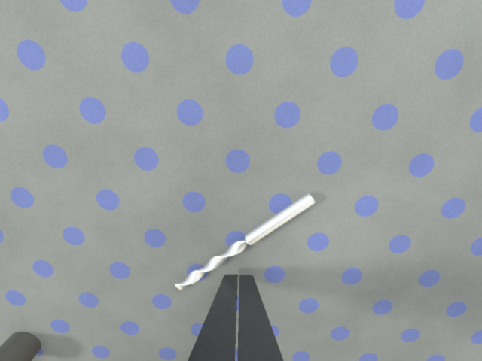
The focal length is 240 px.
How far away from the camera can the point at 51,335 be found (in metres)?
0.121

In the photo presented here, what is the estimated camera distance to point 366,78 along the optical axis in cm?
8.1

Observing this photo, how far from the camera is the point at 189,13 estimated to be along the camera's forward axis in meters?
0.075

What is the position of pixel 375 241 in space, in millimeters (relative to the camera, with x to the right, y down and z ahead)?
(56, 25, 101)

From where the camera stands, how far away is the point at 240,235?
0.101m

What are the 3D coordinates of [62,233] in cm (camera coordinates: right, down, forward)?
(-7.4, 2.2, 10.1)

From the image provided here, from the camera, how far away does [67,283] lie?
11.0 cm

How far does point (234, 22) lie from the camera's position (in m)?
0.076

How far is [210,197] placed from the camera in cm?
9.5

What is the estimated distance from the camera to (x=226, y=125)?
0.283 ft

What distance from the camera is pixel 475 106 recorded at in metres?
0.083
